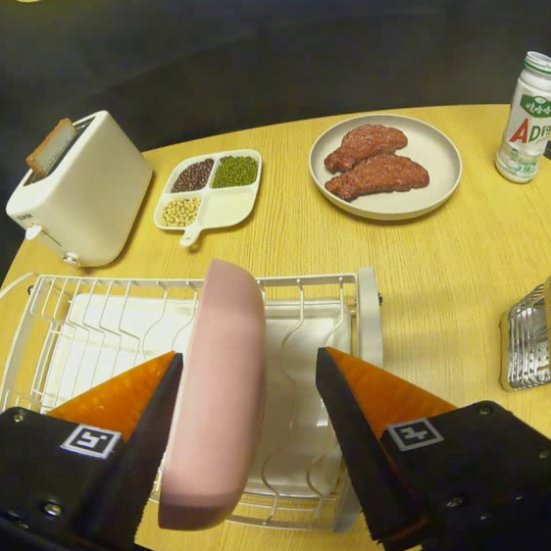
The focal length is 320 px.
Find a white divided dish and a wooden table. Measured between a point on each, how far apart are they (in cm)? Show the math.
White divided dish: pixel (209, 195), depth ~ 42.7 cm
Wooden table: pixel (467, 256), depth ~ 27.1 cm
Offset across the image ~ 28.6 cm
Depth offset = 42.7 - 27.1 = 15.6 cm
Straight-line distance = sqrt(offset across the image**2 + depth offset**2) = sqrt(28.6**2 + 15.6**2) = 32.6 cm
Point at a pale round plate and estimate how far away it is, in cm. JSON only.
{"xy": [385, 166], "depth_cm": 36.2}
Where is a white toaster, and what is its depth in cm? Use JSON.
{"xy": [84, 193], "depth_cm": 35.8}
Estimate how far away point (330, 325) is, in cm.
26.1
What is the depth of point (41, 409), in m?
0.274
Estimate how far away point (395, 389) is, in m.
0.093
